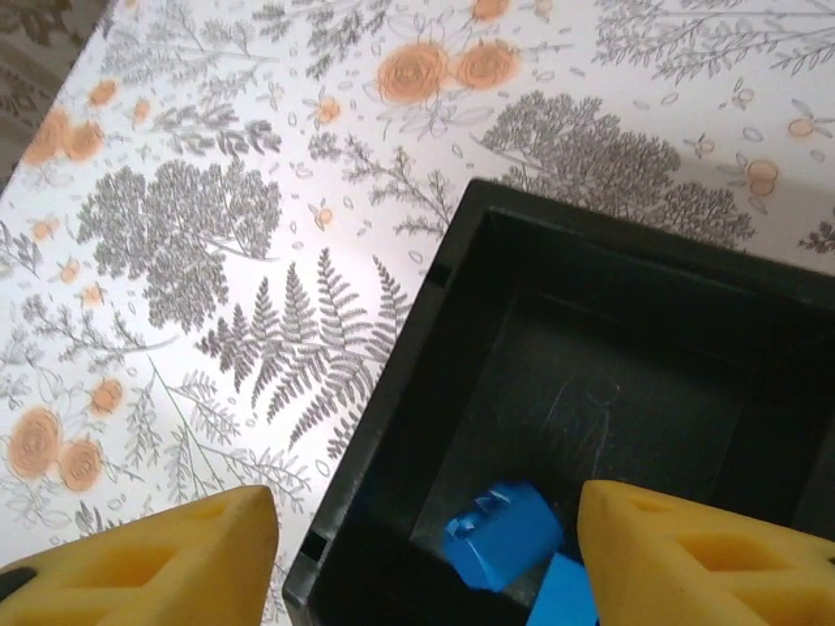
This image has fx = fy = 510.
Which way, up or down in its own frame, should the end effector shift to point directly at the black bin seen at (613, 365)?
down
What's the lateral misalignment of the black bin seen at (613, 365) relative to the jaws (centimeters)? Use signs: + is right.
7.9
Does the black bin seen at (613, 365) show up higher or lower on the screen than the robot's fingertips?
higher
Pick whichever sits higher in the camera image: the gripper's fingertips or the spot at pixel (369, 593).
the gripper's fingertips
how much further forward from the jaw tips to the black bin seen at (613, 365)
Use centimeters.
11.0
